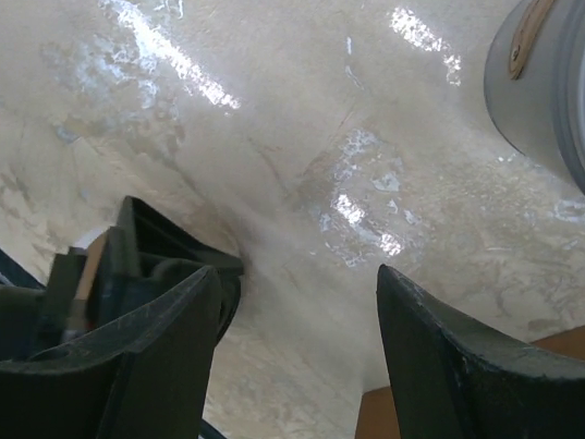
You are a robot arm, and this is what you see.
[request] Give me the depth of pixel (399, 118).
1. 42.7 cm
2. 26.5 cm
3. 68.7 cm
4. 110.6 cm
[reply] 2
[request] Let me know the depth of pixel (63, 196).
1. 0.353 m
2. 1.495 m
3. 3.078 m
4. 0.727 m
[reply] 1
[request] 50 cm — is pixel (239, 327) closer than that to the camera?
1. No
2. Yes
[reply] 2
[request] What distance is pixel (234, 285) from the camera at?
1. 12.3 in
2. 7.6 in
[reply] 1
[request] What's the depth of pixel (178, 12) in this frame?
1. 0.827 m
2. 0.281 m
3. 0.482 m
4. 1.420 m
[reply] 2
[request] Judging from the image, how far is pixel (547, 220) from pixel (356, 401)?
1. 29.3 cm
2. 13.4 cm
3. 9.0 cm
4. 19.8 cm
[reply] 4
